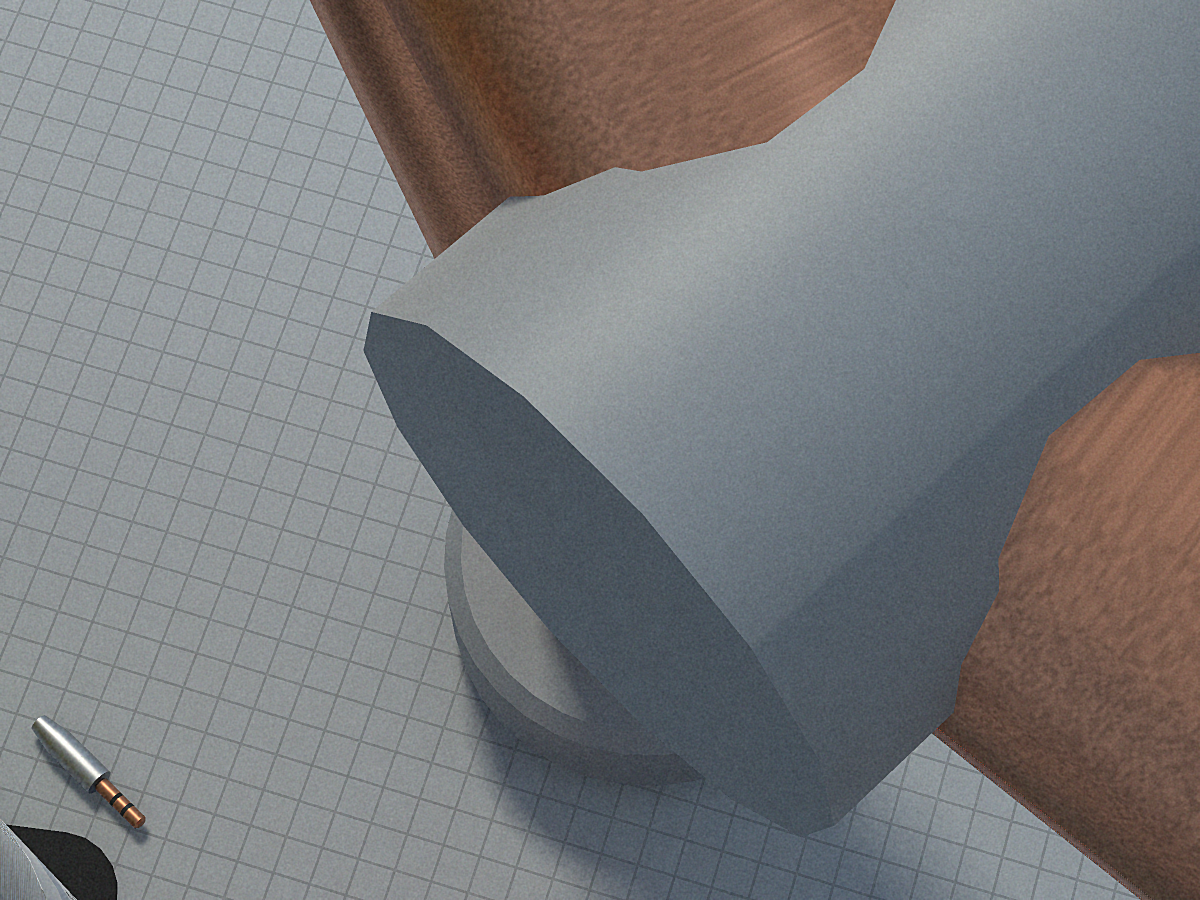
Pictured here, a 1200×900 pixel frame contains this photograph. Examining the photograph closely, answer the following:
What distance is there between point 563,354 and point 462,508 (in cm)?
5.6

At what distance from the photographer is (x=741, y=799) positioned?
28.2 centimetres

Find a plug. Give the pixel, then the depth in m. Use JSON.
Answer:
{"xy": [84, 767], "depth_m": 0.596}

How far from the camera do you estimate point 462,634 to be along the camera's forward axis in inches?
22.87

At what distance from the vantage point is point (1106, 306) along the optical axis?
0.810ft

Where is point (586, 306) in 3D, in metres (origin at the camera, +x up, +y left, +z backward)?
(0.013, 0.001, -0.242)

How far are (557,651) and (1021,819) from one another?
0.114 m

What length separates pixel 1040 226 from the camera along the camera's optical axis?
0.245m

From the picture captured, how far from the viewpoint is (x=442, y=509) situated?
62.5cm

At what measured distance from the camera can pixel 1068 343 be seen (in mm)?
245

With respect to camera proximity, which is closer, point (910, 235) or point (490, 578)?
point (910, 235)

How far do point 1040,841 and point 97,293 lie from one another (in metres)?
0.263

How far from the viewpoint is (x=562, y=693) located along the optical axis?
0.572 m

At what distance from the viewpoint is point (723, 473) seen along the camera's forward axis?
235 millimetres

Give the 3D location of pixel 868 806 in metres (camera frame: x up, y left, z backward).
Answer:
(-0.081, -0.061, -0.598)

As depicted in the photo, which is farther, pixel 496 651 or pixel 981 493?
pixel 496 651

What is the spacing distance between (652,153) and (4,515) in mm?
405

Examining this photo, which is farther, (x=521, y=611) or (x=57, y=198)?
(x=57, y=198)
